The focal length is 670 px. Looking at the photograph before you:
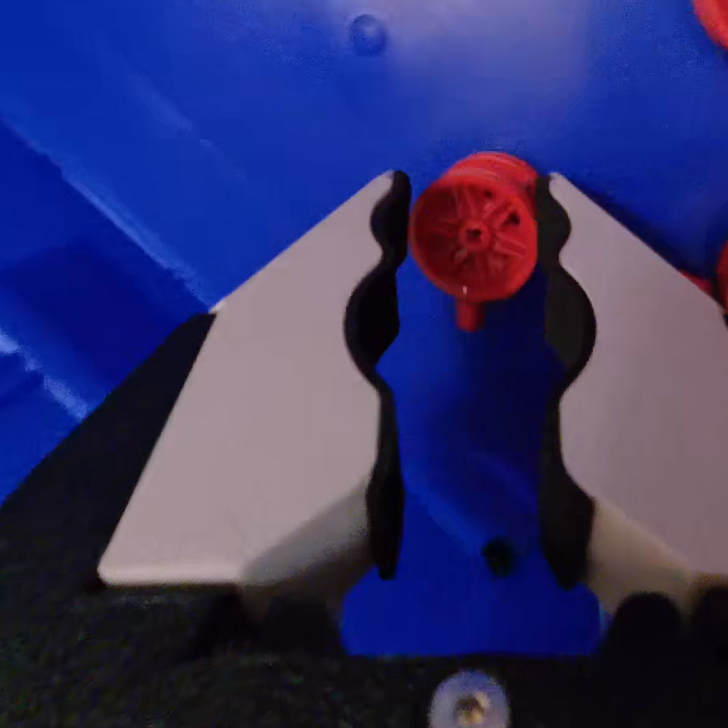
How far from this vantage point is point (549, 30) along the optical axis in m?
0.139

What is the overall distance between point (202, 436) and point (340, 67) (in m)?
0.113

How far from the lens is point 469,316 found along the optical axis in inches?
6.61

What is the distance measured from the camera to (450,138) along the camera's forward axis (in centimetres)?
15.8

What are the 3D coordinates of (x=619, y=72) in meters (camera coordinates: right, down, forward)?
(0.059, -0.067, 0.137)

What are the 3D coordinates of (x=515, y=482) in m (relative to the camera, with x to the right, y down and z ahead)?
(0.046, 0.033, 0.199)

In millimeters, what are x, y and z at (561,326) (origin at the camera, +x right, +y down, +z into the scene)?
(32, -6, 102)

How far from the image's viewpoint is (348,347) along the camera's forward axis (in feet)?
0.301

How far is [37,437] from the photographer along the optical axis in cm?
16.2

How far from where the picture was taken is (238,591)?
70 mm

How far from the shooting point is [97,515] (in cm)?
7.7

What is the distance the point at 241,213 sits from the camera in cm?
18.9

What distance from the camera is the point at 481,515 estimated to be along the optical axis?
0.208 metres
